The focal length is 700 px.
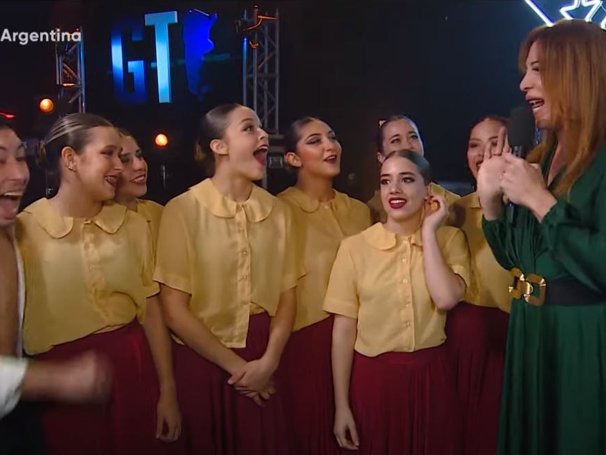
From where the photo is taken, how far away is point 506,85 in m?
2.19

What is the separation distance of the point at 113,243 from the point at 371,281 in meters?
0.75

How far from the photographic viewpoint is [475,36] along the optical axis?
2216 mm

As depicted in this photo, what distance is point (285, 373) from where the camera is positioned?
204 cm

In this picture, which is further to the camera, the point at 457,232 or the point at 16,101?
the point at 457,232

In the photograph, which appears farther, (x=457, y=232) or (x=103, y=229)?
(x=457, y=232)

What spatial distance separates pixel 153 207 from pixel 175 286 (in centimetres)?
22

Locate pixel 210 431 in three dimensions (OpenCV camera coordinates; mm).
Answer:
(-262, 575, 1966)

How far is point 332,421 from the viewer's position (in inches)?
82.3

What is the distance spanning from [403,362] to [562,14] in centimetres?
123

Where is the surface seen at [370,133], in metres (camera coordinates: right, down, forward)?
(0.20, -0.28, 2.09)

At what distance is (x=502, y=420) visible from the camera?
201 centimetres

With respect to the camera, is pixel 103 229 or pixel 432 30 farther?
pixel 432 30

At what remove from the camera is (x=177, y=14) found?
1.92 meters

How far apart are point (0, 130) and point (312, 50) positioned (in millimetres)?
885

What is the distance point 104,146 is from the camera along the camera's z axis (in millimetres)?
1789

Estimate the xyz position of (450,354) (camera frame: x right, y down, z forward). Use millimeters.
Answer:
(450, 387, 2143)

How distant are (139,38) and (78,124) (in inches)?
12.2

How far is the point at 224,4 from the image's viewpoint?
6.40ft

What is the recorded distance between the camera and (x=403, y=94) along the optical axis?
2.12m

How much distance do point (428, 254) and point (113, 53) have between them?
104 centimetres
